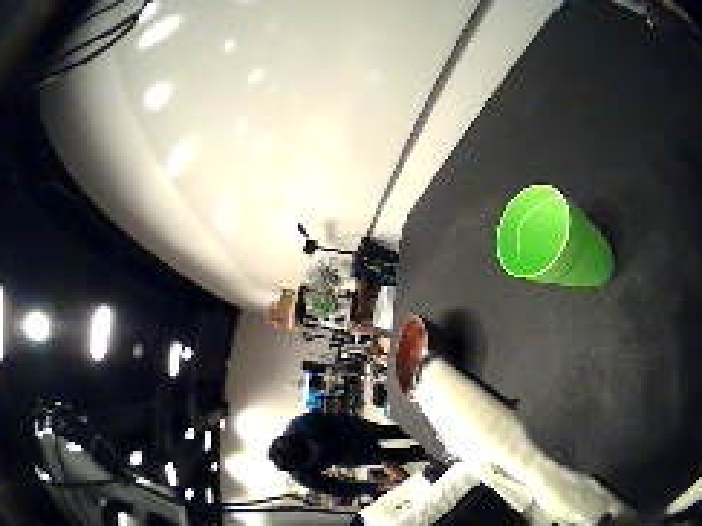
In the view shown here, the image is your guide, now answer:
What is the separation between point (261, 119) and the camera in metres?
0.734

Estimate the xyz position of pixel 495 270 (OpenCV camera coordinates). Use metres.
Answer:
(0.263, 0.012, 0.353)

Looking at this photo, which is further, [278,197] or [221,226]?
[221,226]

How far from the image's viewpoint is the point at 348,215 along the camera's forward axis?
120.9 centimetres

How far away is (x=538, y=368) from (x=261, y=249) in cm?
200.8

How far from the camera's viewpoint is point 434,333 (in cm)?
39.8

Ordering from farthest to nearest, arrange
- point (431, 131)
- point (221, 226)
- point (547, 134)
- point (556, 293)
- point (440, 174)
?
point (221, 226), point (440, 174), point (431, 131), point (547, 134), point (556, 293)

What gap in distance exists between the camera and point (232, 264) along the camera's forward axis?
8.134 feet

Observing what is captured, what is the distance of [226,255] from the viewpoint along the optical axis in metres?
2.244

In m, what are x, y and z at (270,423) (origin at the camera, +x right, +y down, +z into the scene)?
(-2.410, 4.383, 5.157)

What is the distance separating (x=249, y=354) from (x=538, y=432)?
23.011 ft

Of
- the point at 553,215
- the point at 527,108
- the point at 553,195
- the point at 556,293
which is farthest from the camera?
the point at 527,108

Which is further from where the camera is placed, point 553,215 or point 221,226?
point 221,226

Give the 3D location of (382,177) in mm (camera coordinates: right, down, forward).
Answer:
(127, -363, 899)

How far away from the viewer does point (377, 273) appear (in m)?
1.711

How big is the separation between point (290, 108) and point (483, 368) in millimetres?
921

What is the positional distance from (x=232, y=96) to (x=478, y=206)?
88.7 centimetres

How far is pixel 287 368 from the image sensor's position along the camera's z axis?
5.805m

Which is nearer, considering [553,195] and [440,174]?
[553,195]

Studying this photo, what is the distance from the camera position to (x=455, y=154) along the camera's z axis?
63.9 cm

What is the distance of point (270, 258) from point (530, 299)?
2.091 meters

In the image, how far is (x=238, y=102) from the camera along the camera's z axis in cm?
66.2

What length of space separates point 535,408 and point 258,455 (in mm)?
7473
